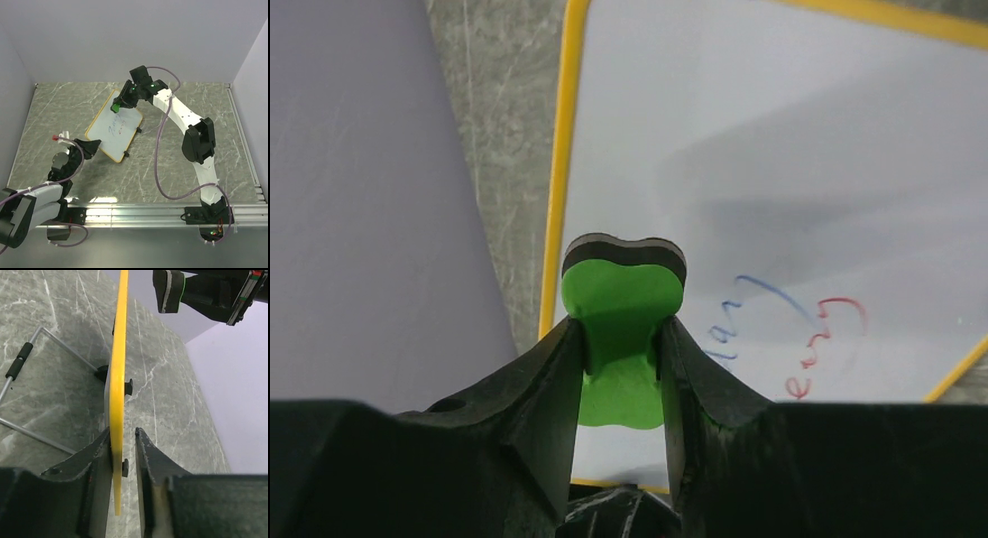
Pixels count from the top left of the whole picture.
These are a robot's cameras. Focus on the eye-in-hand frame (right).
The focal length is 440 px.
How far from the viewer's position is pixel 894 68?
13.0 centimetres

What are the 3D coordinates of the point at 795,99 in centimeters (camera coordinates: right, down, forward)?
(4.9, -5.3, 13.7)

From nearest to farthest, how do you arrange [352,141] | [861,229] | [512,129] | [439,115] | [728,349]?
[861,229], [728,349], [512,129], [352,141], [439,115]

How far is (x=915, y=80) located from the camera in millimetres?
132

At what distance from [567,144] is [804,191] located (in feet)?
0.282

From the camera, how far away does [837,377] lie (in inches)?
9.19

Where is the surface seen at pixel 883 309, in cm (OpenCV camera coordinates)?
(11.2, 2.0, 19.9)

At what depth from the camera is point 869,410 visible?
34 millimetres

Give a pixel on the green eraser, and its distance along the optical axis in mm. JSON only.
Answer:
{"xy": [620, 303], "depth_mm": 132}

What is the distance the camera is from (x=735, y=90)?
0.448 ft

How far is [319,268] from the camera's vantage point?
51.1 cm

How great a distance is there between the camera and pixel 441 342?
0.631m

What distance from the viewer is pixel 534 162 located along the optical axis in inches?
18.38

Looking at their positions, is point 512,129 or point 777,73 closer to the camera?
point 777,73

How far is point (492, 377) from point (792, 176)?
12.0cm

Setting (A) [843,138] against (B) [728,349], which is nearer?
(A) [843,138]

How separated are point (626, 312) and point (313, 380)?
57.0cm

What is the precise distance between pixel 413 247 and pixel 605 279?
21.04 inches
